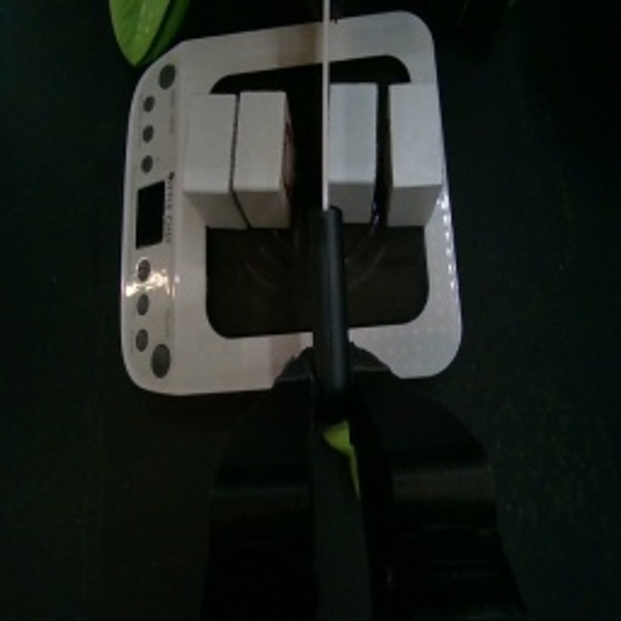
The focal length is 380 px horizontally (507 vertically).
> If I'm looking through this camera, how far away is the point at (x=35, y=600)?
20.5 centimeters
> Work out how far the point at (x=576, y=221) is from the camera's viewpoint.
21.5 centimeters
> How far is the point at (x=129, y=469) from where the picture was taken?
21.3 centimeters
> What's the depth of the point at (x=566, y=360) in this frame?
20.2 centimeters
